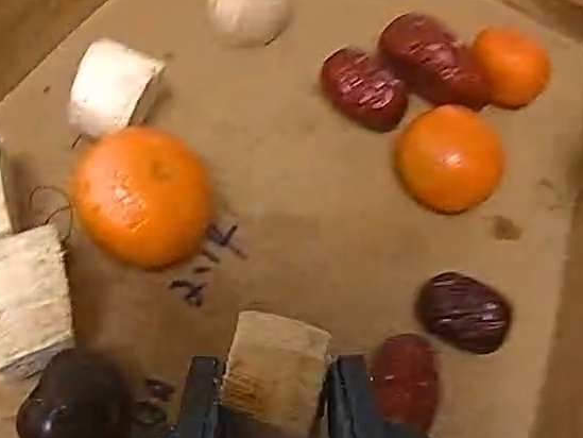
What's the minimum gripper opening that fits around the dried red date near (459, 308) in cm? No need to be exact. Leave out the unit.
2
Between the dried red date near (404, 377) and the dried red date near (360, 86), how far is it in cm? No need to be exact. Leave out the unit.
10
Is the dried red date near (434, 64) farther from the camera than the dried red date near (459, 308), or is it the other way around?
dried red date near (434, 64)
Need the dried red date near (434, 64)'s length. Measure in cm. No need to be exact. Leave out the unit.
4
